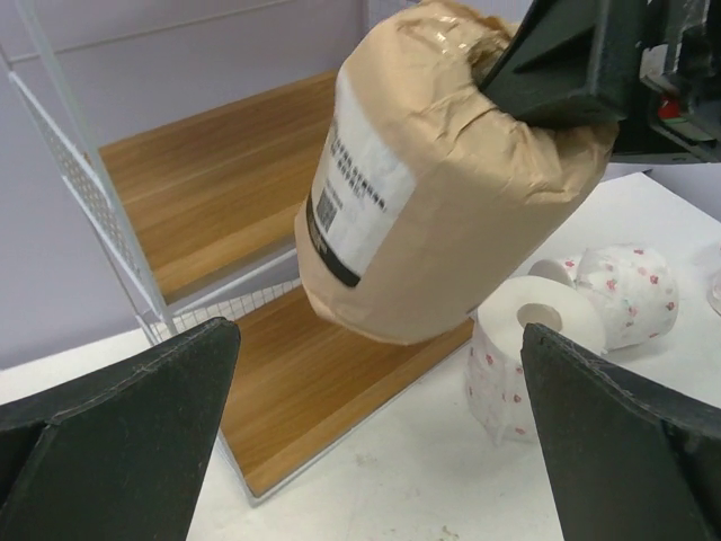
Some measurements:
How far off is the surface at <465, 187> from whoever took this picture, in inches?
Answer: 6.3 in
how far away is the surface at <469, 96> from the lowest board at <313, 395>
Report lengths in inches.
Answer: 15.0 in
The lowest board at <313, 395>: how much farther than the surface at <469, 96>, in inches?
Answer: 12.7 in
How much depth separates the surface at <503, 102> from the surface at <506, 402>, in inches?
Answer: 8.9 in
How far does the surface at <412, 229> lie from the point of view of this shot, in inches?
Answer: 7.0 in
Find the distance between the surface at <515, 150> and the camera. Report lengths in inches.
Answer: 6.4 in
